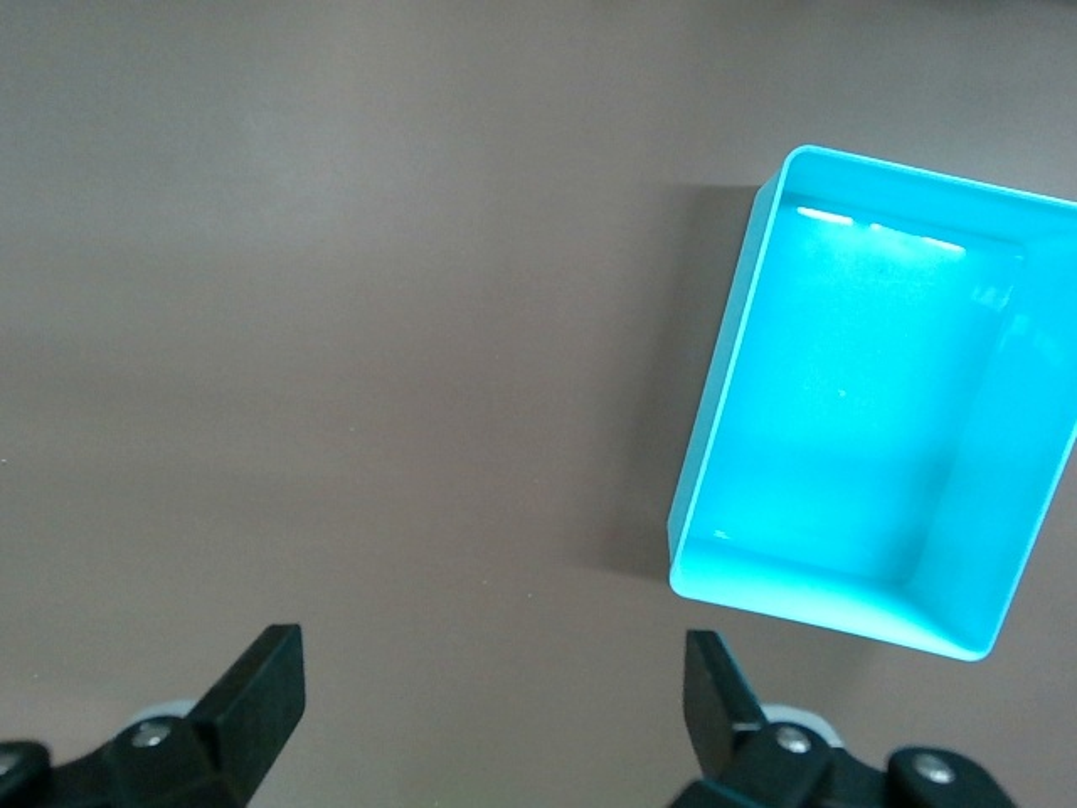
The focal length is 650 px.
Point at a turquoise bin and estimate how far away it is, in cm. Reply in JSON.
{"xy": [880, 445], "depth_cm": 54.9}
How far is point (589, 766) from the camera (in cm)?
62.1
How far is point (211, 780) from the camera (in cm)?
9.2
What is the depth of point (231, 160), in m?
0.536
